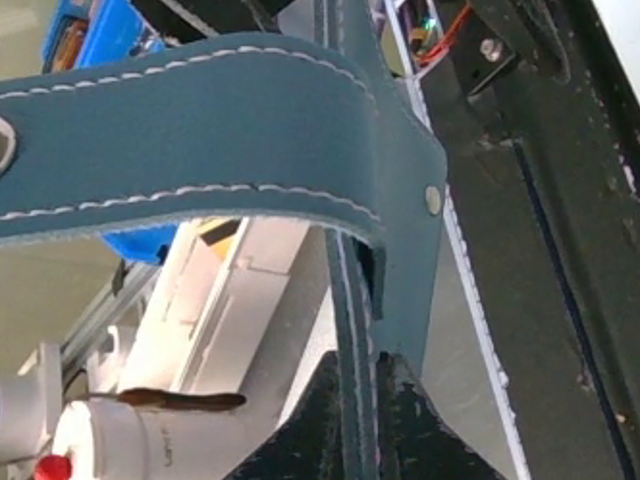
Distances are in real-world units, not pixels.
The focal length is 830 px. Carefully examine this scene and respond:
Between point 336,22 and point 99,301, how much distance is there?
89.0cm

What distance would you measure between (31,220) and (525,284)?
408 millimetres

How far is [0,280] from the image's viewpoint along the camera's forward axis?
1.767 meters

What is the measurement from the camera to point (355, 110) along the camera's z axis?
9.5 centimetres

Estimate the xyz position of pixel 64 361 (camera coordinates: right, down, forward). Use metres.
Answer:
(-0.312, 0.150, 1.034)

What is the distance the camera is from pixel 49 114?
0.085 metres

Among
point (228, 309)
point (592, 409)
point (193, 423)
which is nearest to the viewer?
point (592, 409)

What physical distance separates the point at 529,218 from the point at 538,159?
0.036 meters

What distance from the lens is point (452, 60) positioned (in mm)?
545

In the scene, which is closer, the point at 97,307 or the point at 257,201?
the point at 257,201

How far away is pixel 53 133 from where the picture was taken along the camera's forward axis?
0.278 feet

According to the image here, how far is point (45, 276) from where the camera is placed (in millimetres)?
1801

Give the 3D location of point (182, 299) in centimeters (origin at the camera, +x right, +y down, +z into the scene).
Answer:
(-11.7, 5.2, 72.2)

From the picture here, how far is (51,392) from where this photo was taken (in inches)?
39.42

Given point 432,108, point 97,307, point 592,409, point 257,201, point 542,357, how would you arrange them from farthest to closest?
point 97,307, point 432,108, point 542,357, point 592,409, point 257,201

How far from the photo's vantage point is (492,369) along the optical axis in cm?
47.5

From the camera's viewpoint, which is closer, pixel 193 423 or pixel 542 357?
pixel 542 357

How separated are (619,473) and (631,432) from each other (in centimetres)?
2.0

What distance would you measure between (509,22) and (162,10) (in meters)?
0.088

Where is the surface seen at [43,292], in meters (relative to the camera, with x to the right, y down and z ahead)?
(-0.597, 0.114, 1.837)

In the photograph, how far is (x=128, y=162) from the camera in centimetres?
8.4

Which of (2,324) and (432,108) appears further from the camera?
(2,324)
